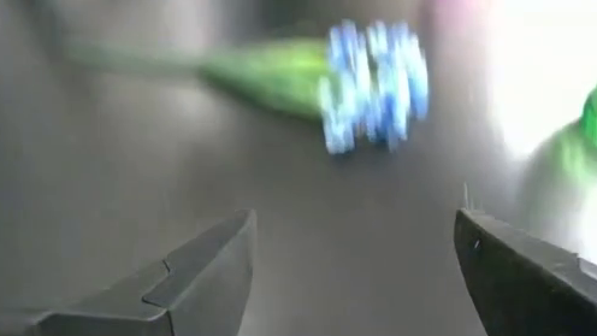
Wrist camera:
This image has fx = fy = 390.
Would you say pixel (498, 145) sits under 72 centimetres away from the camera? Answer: yep
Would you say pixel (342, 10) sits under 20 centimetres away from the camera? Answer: nope
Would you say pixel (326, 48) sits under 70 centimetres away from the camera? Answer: yep
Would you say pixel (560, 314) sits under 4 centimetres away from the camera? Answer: nope
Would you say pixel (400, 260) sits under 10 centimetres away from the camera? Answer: nope
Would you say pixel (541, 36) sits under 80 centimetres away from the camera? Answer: yep
